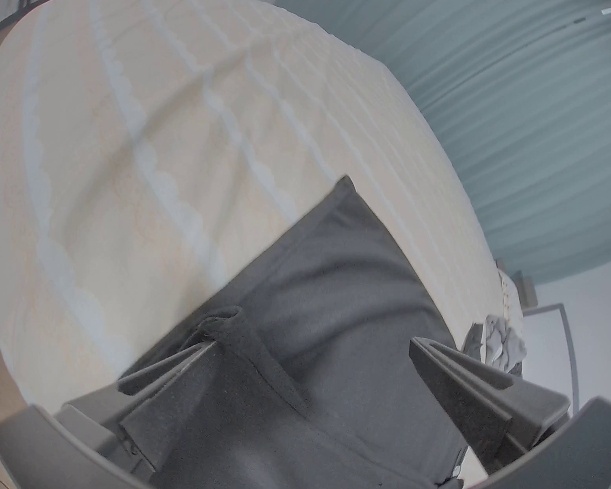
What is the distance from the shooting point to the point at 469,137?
1006 mm

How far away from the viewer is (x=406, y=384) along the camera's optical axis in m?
0.182

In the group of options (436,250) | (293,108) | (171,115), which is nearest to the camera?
(171,115)

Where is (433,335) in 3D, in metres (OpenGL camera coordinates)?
(0.176, -0.127, -0.238)

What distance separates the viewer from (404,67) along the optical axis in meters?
1.011

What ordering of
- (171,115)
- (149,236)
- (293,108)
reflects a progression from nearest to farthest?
1. (149,236)
2. (171,115)
3. (293,108)

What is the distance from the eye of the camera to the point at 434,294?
0.287 m

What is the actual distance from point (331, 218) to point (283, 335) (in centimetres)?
10.8

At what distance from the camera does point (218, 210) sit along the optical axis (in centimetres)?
13.1

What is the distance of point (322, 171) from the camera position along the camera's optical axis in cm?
20.6

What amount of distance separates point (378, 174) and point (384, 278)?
0.524 feet

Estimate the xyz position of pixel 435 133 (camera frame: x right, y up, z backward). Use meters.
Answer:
(0.891, 0.773, -1.140)

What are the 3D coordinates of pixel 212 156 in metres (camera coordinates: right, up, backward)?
(-0.069, 0.065, -0.138)

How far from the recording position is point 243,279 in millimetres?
126

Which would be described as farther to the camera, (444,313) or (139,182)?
(444,313)

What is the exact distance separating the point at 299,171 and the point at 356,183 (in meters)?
0.084

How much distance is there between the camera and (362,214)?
0.213 metres

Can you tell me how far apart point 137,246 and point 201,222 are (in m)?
0.041

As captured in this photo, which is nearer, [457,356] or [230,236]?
[457,356]

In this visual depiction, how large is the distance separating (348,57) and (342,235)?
0.611 metres

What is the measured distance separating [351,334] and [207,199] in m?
0.150

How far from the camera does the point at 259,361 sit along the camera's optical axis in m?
0.108
